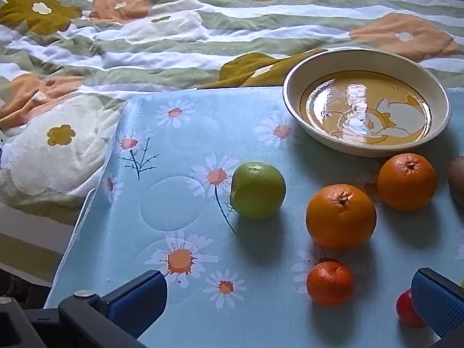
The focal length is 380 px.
* **the orange at (x=341, y=216) width estimate:** 60 mm
* **the green fruit at (x=259, y=186) measured width:** 49 mm
* **further back: the cream bowl or the green fruit at (x=259, y=186):** The cream bowl
